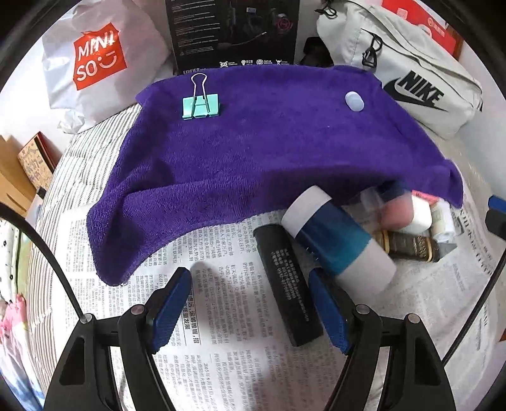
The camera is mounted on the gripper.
Is the green binder clip the wrong answer to 'which is more to the left in this image, the green binder clip or the blue-and-white tube @ 338,246?' No.
If a pointer moved straight across the picture from right to left, would it pass the green binder clip before the small white capsule @ 354,101? No.
